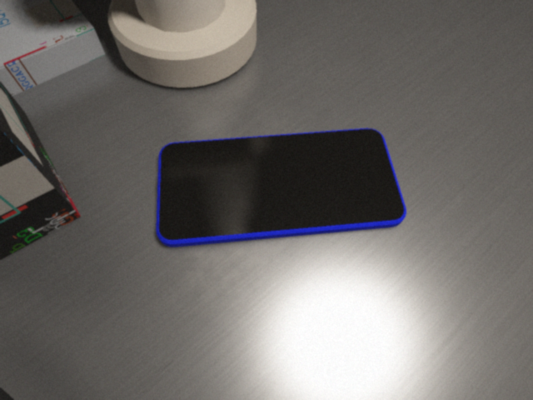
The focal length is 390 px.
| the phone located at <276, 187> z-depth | 25.6 cm |
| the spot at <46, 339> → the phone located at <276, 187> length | 16.1 cm |
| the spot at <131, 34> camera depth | 28.5 cm |
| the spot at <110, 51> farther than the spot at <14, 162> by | 13.6 cm |
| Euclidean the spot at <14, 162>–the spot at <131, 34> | 14.2 cm |
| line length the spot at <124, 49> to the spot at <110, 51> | 4.5 cm |
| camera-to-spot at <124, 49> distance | 29.1 cm |
